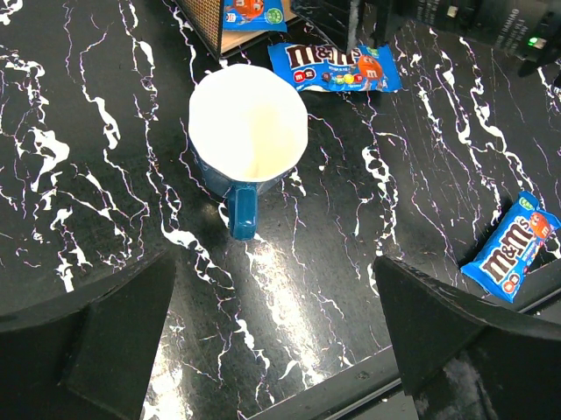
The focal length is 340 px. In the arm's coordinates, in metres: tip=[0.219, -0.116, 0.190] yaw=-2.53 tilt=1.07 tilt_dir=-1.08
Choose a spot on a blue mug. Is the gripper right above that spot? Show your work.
Blue mug: pixel (248, 115)
Where the gripper would land: (236, 267)
Gap right in the image ≈ -0.007 m (measured parallel to the ground, though from here the point appears right of the landing spot)
Gap up in the image ≈ 0.099 m
Image right, in the arm's axes = (cos(yaw), sin(yaw)) = (cos(-2.53), sin(-2.53)) = (-0.819, -0.574)
Image up, in the arm's axes = (-sin(yaw), cos(yaw)) = (0.574, -0.819)
Move = gap right * image right + gap up * image up = -0.007 * (-0.819, -0.574) + 0.099 * (0.574, -0.819) = (0.063, -0.077) m
Target = tip + move = (0.219, -0.116) + (0.063, -0.077) = (0.282, -0.193) m
Distance to move = sqrt(0.063^2 + (-0.077)^2) = 0.099 m
Lined up (within 0.02 m)? 0.099 >= 0.02, so no
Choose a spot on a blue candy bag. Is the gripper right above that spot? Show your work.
Blue candy bag: pixel (500, 267)
Where the gripper would land: (236, 267)
Gap right in the image ≈ 0.281 m
Gap up in the image ≈ 0.005 m
Image right, in the arm's axes = (cos(yaw), sin(yaw)) = (cos(-2.53), sin(-2.53)) = (-0.819, -0.574)
Image up, in the arm's axes = (-sin(yaw), cos(yaw)) = (0.574, -0.819)
Move = gap right * image right + gap up * image up = 0.281 * (-0.819, -0.574) + 0.005 * (0.574, -0.819) = (-0.227, -0.165) m
Target = tip + move = (0.219, -0.116) + (-0.227, -0.165) = (-0.008, -0.281) m
Distance to move = sqrt((-0.227)^2 + (-0.165)^2) = 0.281 m
Lined up (within 0.02 m)? 0.281 >= 0.02, so no
